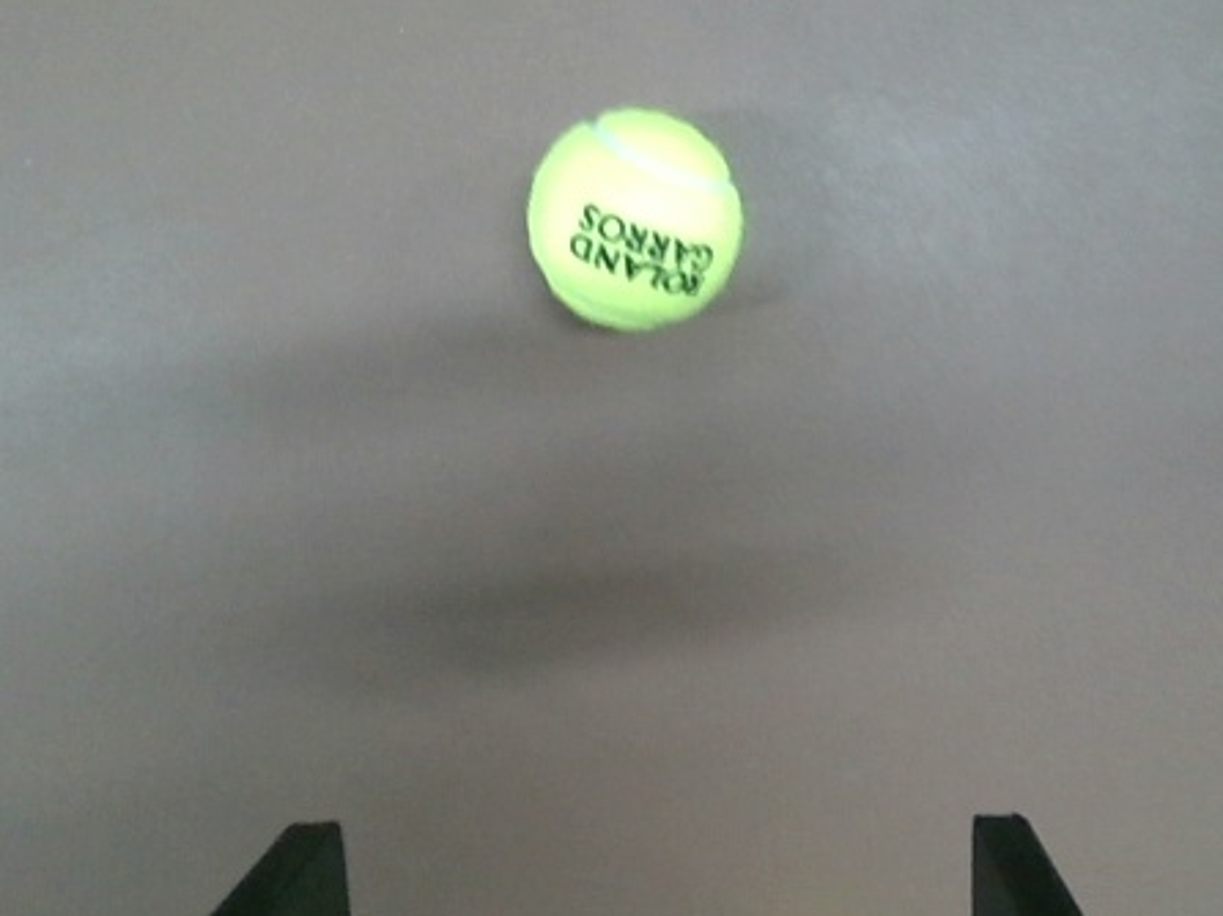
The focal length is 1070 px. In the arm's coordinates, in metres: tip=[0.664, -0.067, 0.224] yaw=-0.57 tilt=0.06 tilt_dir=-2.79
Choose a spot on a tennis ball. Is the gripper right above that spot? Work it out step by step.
Tennis ball: pixel (634, 209)
Where the gripper would land: (716, 514)
Offset right in the image ≈ -0.022 m
Offset up in the image ≈ 0.107 m
Image right, in the arm's axes = (cos(yaw), sin(yaw)) = (cos(-0.57), sin(-0.57)) = (0.842, -0.540)
Image up, in the arm's axes = (-sin(yaw), cos(yaw)) = (0.540, 0.842)
Move = offset right × image right + offset up × image up = -0.022 × (0.842, -0.540) + 0.107 × (0.540, 0.842) = (0.039, 0.102) m
New position = tip + move = (0.664, -0.067) + (0.039, 0.102) = (0.703, 0.035) m
Length of the move = √(0.039² + 0.102²) = 0.109 m
Lined up (within 0.02 m)? 0.109 ≥ 0.02, so no
